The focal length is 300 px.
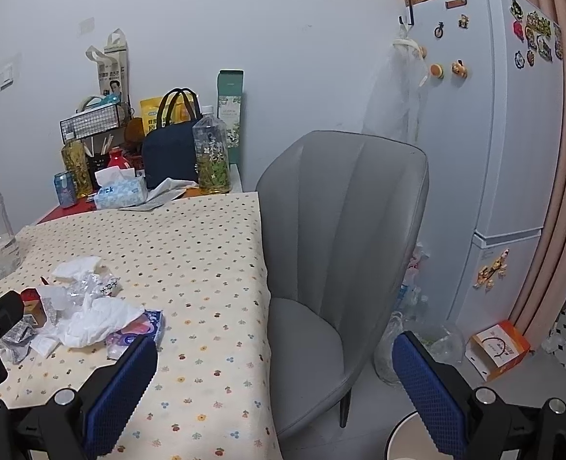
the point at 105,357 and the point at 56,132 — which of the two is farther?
the point at 56,132

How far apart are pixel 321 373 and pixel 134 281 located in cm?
43.0

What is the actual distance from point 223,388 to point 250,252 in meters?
0.266

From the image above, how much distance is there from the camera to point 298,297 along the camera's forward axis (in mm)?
819

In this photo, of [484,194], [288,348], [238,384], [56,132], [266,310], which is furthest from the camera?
[56,132]

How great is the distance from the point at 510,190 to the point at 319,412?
0.876m

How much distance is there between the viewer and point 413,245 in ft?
1.578

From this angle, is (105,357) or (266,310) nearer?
(105,357)

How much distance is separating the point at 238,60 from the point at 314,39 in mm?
309

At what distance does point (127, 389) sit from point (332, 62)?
1.234 m

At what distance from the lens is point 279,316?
76.3 cm

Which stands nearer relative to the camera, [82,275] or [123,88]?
[82,275]

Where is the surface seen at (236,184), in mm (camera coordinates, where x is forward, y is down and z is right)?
(843, -130, -133)

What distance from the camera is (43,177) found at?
3.298ft

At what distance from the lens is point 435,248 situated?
108.8 cm

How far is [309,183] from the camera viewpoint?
2.460 feet

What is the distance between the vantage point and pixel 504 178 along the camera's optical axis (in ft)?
2.409

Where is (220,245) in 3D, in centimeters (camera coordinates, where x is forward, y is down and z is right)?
(50.8, 2.6, -10.8)

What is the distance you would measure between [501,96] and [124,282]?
103.6 cm

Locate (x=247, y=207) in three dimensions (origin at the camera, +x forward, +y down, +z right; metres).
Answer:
(0.676, -0.052, -0.081)

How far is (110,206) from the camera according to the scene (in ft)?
2.224

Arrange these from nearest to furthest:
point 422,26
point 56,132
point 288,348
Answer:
1. point 288,348
2. point 422,26
3. point 56,132

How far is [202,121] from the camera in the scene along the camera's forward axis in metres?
0.697
